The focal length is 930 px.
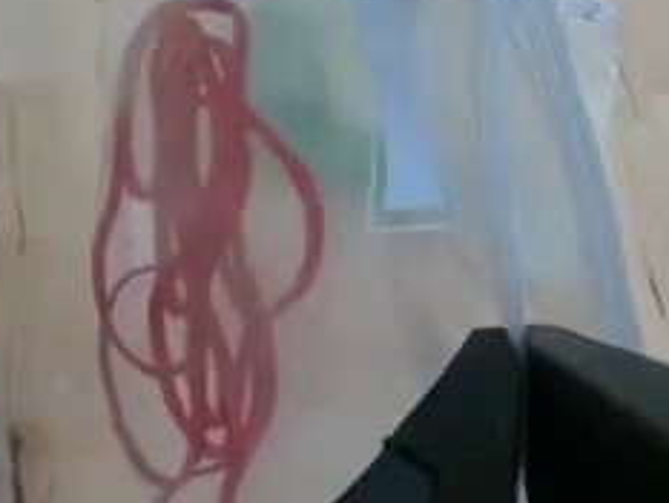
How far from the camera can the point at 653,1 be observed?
0.40 m

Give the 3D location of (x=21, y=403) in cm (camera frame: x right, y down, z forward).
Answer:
(-7.7, 3.7, 24.1)

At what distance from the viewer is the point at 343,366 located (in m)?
0.27

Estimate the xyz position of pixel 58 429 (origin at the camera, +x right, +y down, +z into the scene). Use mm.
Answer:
(-68, 44, 241)

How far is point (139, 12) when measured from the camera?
303 mm

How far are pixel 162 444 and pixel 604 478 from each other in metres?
0.19

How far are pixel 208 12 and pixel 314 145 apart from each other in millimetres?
58

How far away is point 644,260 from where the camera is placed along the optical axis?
333 millimetres

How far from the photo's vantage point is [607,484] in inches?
2.88

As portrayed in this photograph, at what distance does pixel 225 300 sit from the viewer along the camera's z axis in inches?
10.67

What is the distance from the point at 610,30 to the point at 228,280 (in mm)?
207

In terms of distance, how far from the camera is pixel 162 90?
0.29 meters

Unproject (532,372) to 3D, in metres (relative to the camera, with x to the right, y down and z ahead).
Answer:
(0.020, 0.012, 0.092)

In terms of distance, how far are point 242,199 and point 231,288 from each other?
30mm

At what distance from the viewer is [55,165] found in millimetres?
271

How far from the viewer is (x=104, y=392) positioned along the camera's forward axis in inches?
9.81
